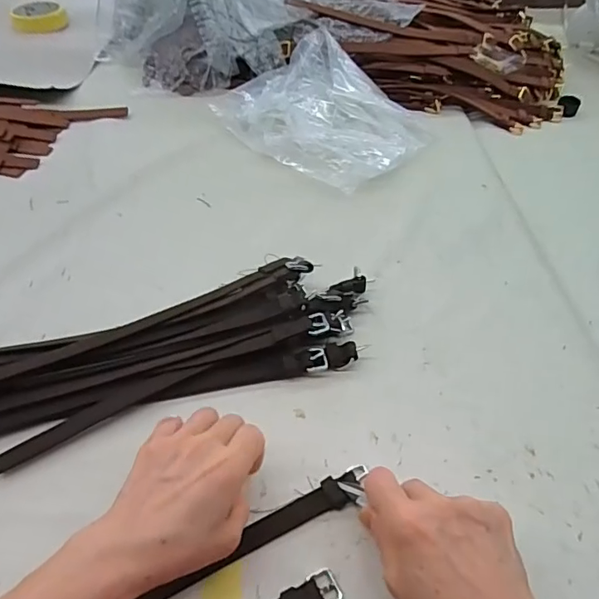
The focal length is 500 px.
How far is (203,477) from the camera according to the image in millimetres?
285

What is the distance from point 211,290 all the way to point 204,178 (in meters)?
0.187

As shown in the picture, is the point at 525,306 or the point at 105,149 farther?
the point at 105,149

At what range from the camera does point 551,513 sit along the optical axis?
13.71 inches

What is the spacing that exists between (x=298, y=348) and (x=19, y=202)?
37.9cm

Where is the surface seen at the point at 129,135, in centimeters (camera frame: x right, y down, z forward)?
(-22.5, -21.6, 65.3)

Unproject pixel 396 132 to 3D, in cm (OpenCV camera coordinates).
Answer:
(12.7, -21.8, 64.8)

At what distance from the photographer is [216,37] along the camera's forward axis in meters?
0.671

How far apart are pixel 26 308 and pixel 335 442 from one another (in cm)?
31.4

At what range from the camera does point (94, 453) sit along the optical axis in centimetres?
37.0

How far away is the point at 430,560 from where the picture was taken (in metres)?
0.266

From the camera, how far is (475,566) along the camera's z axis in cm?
26.4

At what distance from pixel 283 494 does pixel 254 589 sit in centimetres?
6.1

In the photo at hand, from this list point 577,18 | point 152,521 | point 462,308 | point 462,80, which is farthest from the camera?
point 577,18

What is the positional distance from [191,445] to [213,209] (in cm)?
32.2

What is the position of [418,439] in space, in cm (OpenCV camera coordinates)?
(9.2, 10.8, 38.3)

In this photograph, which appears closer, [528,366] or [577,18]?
[528,366]

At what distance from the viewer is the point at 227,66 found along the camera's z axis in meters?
0.700

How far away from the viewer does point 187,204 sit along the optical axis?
22.19 inches

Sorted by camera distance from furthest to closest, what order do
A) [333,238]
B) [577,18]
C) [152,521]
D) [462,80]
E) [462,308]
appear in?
1. [577,18]
2. [462,80]
3. [333,238]
4. [462,308]
5. [152,521]

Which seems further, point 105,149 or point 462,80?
point 462,80

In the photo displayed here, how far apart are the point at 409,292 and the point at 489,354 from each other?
0.309 feet

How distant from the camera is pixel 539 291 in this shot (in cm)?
48.7
